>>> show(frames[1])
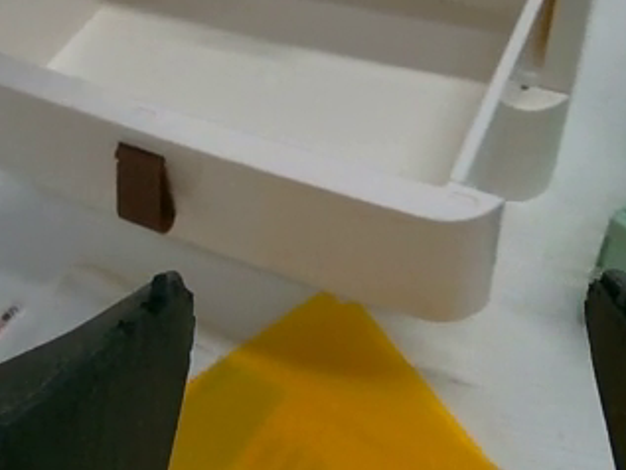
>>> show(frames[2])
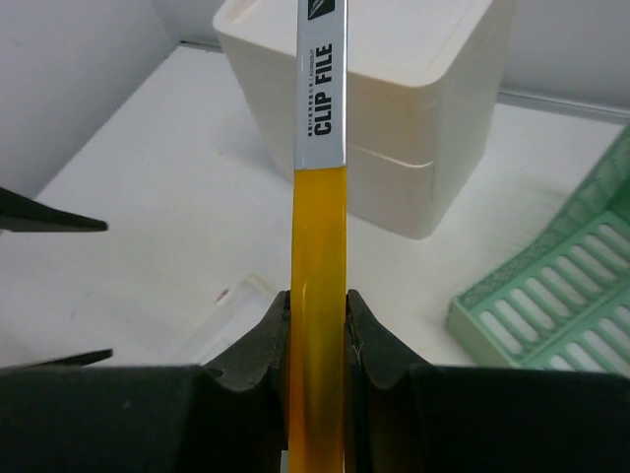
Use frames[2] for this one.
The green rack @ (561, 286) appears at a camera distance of 0.44 meters.
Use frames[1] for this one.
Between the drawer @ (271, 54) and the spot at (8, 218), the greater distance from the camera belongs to the spot at (8, 218).
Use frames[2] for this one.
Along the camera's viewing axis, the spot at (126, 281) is 0.58 meters out.
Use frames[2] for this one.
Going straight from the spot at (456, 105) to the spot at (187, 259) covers 0.42 meters.
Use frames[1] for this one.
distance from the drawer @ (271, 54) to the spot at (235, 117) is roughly 0.04 meters
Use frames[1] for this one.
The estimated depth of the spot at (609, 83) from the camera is 0.47 meters.
